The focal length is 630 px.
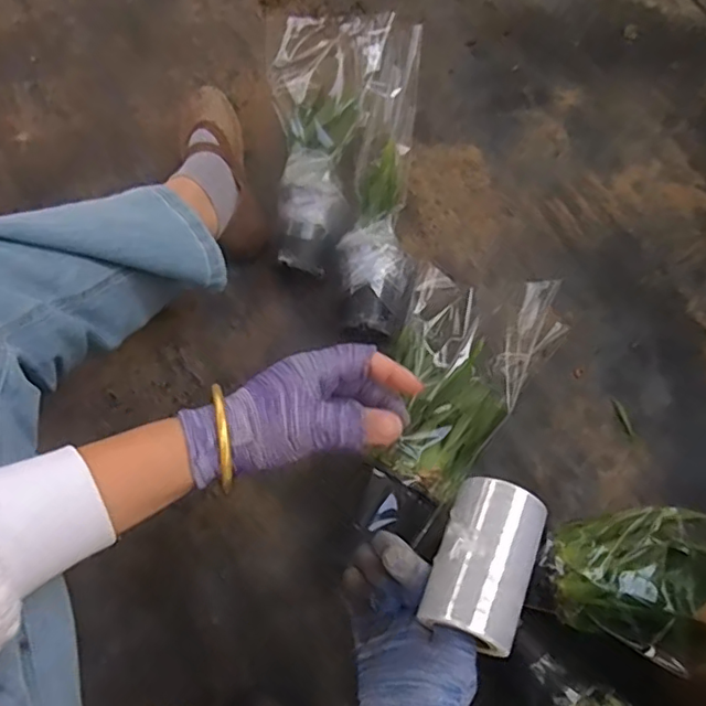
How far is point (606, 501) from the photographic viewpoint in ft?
2.17

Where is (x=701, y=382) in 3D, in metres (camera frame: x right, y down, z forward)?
(0.398, 0.033, 0.716)

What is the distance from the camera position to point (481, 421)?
0.64 m

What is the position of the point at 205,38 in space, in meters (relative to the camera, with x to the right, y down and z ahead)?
(-0.218, -0.466, 0.925)

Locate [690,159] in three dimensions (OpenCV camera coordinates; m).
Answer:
(0.432, -0.248, 0.802)

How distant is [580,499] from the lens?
66.3 cm

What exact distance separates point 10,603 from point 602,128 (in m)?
0.83

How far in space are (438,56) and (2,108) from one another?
2.021 ft

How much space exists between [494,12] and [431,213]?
0.33 meters

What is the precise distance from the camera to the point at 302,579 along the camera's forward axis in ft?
2.18

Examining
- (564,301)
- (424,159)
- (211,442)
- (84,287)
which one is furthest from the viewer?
(424,159)

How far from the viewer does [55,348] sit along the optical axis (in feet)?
1.67

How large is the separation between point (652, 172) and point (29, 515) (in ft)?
2.60

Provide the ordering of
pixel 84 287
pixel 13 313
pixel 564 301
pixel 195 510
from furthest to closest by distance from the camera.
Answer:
pixel 564 301 → pixel 195 510 → pixel 84 287 → pixel 13 313

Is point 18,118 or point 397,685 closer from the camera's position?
point 397,685

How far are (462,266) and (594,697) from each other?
480 mm

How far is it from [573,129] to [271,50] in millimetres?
408

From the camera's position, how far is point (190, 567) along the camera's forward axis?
2.221 ft

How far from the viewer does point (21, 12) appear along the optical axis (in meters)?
0.93

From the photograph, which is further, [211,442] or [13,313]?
[13,313]

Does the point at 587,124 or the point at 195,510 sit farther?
the point at 587,124

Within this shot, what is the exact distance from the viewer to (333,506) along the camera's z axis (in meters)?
0.69

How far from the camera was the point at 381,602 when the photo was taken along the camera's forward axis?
18.27 inches
